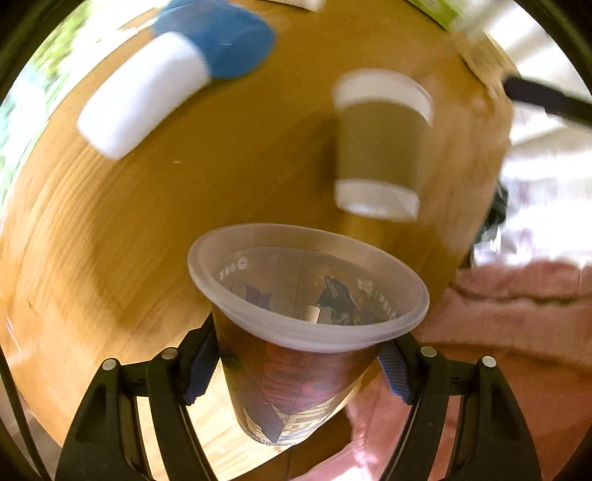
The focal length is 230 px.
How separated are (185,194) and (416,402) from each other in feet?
0.559

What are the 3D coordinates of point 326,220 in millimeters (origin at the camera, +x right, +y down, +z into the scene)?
(21, -19, 160)

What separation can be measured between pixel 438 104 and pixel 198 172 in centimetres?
26.3

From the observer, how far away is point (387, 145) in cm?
11.2

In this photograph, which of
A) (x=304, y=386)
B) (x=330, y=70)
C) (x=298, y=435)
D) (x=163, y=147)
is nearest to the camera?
(x=304, y=386)

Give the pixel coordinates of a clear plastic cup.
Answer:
(292, 333)

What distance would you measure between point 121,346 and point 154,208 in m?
0.117

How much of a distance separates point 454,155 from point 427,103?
11.3cm

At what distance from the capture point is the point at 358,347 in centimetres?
6.4

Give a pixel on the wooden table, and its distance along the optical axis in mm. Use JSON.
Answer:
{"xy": [111, 241], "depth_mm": 132}

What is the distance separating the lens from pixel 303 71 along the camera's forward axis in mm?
158

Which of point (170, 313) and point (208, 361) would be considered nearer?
point (208, 361)

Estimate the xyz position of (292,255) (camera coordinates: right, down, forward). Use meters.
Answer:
(-0.002, 0.005, 0.130)

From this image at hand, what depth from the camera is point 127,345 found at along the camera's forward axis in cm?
13.3

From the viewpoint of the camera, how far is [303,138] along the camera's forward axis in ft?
0.517

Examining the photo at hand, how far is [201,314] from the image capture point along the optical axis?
145 mm

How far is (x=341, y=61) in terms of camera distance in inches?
6.48

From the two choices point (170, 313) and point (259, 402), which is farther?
point (170, 313)

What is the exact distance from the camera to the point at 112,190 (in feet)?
0.432
